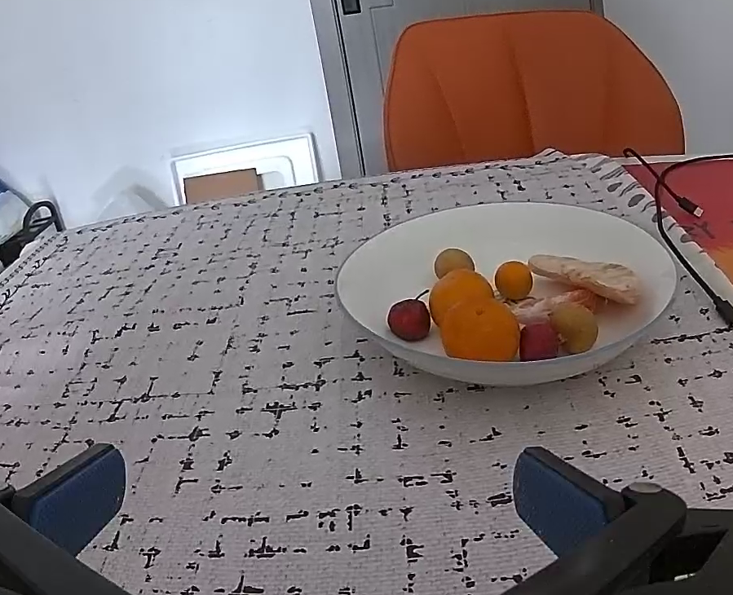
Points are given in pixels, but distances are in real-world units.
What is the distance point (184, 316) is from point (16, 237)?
5.690 ft

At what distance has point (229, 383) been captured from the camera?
353 millimetres

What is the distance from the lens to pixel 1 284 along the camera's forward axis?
0.561 metres

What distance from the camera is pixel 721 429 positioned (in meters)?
0.255

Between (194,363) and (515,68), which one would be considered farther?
(515,68)

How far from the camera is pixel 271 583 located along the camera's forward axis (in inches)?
8.71

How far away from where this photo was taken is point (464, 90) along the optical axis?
2.827ft

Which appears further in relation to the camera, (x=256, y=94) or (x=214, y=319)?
(x=256, y=94)

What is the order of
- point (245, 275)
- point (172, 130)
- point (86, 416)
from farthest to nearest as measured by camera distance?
1. point (172, 130)
2. point (245, 275)
3. point (86, 416)

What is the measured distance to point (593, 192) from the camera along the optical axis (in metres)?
0.536

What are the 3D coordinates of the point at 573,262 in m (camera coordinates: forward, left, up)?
(0.371, -0.132, 0.022)

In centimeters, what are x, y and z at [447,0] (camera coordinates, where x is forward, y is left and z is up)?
(164.6, -25.2, 87.8)

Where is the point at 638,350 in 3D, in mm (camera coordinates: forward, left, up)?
(325, -156, -30)

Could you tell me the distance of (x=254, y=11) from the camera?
1.662 metres

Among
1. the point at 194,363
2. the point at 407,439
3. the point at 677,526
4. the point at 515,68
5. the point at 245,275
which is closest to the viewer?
the point at 677,526

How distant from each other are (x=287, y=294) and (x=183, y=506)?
7.95 inches

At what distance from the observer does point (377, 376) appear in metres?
0.338

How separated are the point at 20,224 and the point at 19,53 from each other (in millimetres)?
592

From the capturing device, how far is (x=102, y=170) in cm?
188.7

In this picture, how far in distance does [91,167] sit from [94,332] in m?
1.691

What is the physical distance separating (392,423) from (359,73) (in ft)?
5.330

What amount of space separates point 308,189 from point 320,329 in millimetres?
305

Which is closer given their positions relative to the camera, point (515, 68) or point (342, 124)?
point (515, 68)
